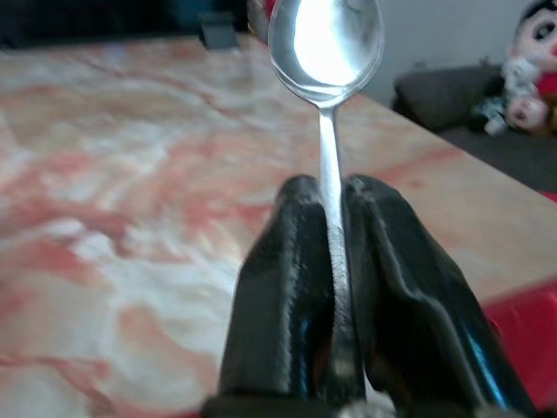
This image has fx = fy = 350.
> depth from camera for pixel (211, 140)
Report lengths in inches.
around 15in
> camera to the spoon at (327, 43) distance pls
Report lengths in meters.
around 0.12m
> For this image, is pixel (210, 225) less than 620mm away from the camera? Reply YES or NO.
YES
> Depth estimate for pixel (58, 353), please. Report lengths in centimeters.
around 17cm
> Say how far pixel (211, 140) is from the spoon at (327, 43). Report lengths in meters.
around 0.28m
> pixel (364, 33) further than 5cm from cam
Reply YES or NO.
YES
